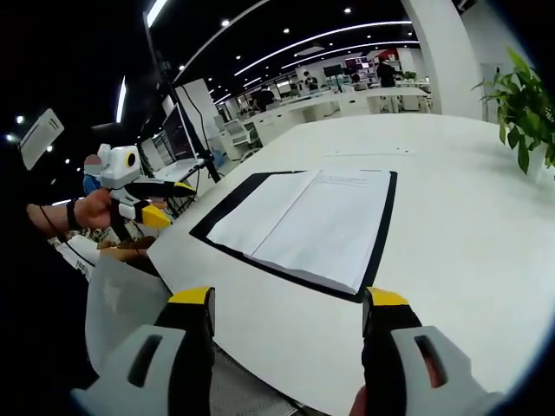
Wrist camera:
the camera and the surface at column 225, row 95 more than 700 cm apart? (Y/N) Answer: N
